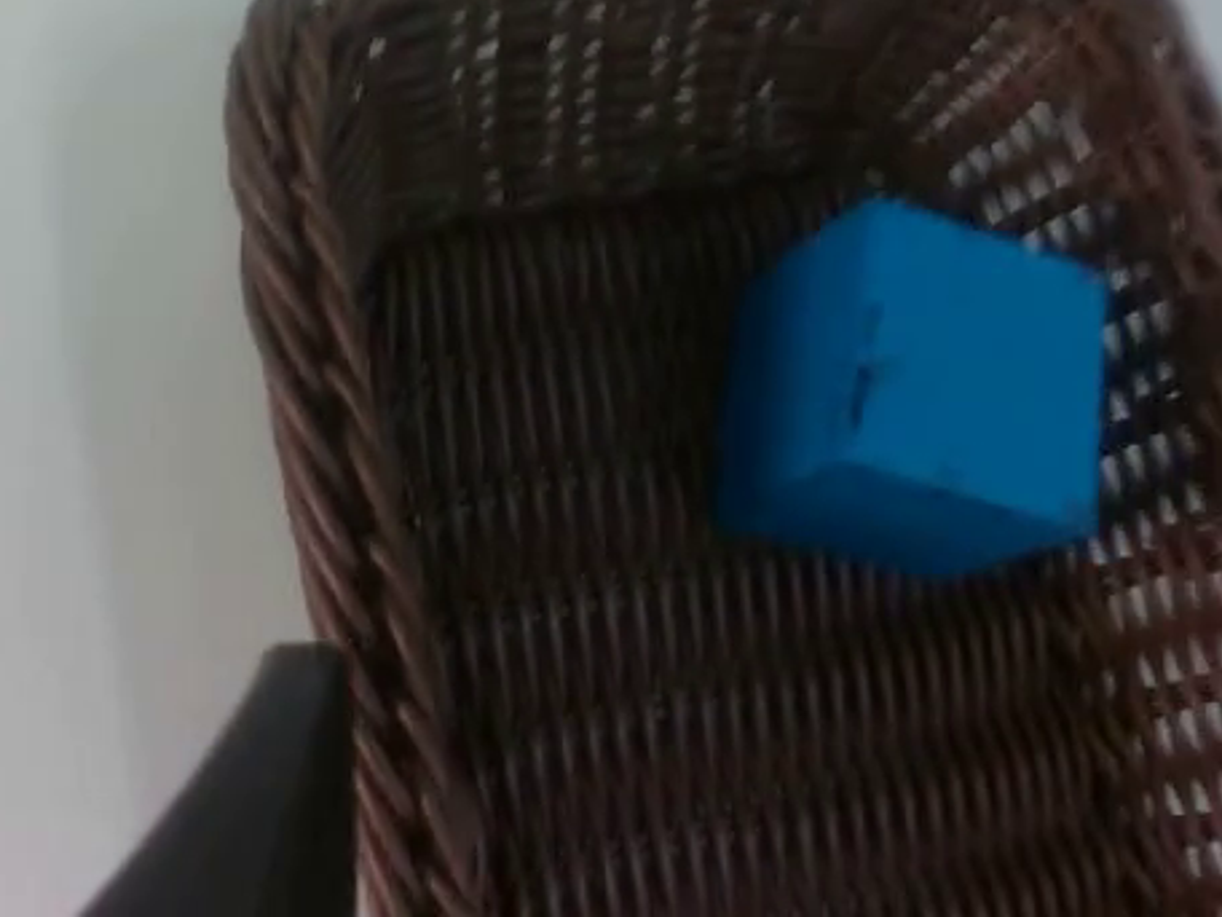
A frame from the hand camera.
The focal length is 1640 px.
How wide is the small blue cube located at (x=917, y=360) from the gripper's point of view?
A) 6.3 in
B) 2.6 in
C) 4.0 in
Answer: B)
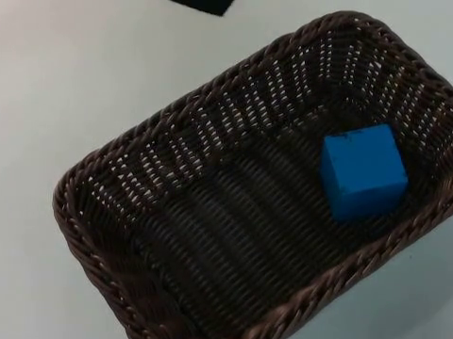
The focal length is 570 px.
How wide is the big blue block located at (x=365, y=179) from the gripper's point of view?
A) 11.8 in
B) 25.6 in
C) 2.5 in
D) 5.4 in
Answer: C)
